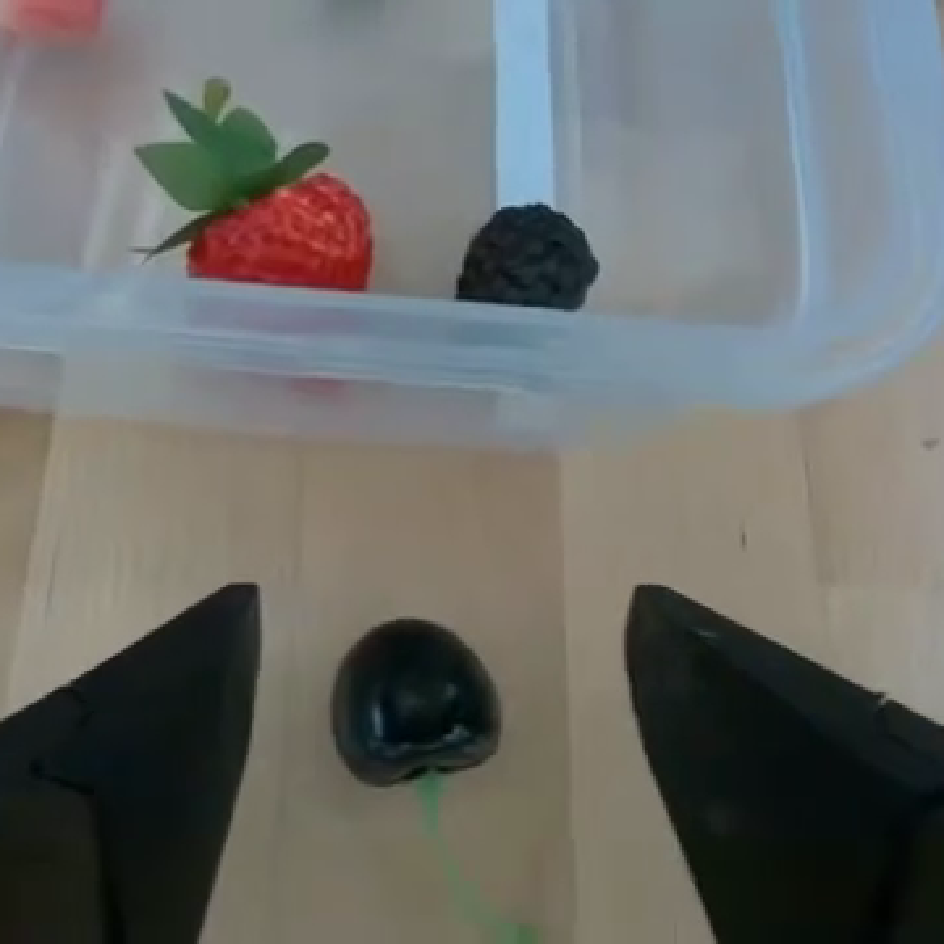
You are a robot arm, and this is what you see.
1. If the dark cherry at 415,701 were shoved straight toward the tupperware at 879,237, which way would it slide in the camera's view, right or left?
Right
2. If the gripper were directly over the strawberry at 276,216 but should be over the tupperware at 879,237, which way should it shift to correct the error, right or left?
Right
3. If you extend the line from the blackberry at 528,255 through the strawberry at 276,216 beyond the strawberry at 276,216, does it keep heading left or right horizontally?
Left
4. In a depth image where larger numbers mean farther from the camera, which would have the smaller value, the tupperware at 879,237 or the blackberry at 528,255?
The tupperware
